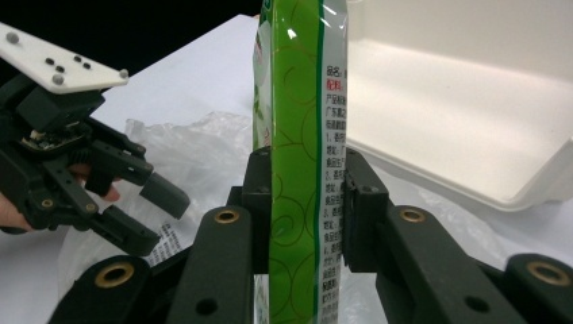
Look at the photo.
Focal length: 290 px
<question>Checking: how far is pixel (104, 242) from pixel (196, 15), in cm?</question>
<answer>115.1 cm</answer>
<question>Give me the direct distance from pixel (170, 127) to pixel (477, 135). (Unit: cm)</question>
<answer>28.9 cm</answer>
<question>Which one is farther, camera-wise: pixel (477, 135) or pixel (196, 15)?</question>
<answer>pixel (196, 15)</answer>
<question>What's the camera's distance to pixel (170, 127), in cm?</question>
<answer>28.0 cm</answer>
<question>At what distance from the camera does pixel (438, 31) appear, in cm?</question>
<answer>34.5 cm</answer>
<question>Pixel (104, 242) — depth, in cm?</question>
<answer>25.8 cm</answer>
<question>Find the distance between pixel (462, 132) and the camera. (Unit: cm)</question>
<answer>27.9 cm</answer>
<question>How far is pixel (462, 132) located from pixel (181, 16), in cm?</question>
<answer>114.9 cm</answer>
